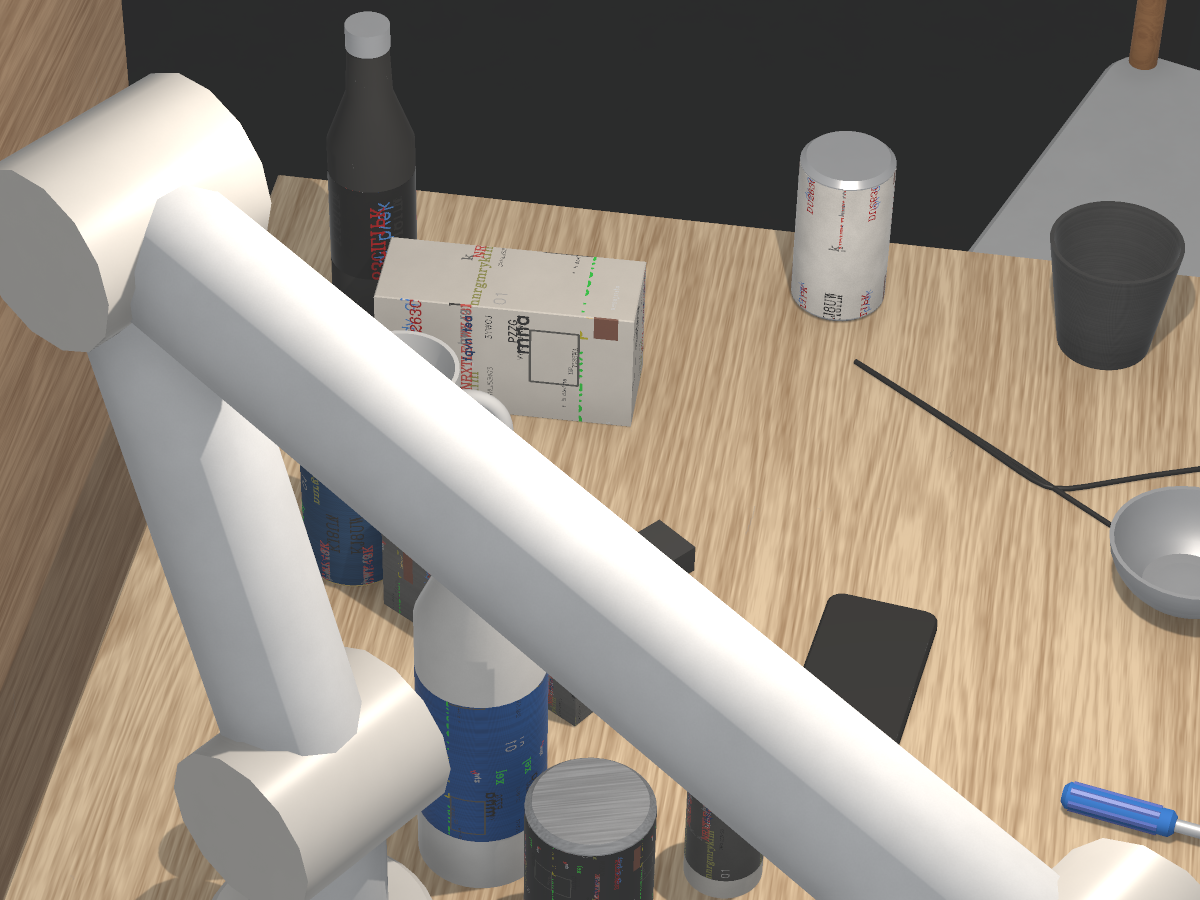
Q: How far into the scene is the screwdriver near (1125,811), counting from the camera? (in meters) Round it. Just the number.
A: 2.1
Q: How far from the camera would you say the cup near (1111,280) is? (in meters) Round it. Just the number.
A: 2.3
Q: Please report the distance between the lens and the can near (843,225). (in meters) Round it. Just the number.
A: 2.4
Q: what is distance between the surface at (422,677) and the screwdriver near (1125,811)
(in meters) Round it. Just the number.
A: 0.4
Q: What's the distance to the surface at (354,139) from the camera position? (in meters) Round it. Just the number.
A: 2.3
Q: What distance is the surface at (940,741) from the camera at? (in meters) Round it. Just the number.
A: 2.1
